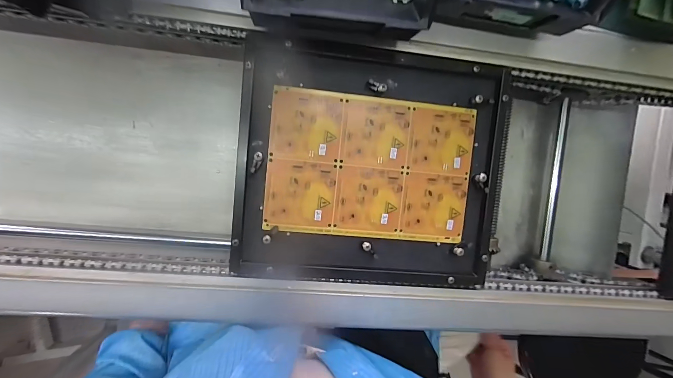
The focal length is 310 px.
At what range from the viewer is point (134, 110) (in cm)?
38.5

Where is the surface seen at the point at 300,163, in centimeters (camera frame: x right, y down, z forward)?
(-3.6, -2.6, 30.7)

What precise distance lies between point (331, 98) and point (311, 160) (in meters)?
0.066

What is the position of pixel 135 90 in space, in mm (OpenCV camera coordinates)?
(-258, -126, 384)

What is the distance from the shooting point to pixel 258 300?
307mm

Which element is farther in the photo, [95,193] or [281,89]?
[95,193]

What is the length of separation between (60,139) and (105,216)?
10.9 cm

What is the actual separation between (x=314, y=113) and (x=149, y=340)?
1.315 ft

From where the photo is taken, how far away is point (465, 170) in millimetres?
332

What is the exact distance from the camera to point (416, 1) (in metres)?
0.271

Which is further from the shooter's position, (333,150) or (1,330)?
(1,330)

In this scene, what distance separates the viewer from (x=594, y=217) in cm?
49.1

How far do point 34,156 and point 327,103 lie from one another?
0.370 meters

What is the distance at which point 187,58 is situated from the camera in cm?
38.9

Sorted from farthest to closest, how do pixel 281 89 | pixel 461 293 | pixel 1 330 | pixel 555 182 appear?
pixel 1 330 → pixel 555 182 → pixel 461 293 → pixel 281 89

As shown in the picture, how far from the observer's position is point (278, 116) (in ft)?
0.994

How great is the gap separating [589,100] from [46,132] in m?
0.706

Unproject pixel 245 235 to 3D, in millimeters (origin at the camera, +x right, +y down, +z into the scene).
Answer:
(-92, 47, 305)

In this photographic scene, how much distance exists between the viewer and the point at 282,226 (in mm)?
309

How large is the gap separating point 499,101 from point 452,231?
14.6 centimetres

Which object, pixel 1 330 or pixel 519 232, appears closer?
pixel 519 232

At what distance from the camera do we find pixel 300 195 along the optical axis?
1.019 feet

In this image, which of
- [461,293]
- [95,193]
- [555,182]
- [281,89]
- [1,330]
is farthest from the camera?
[1,330]
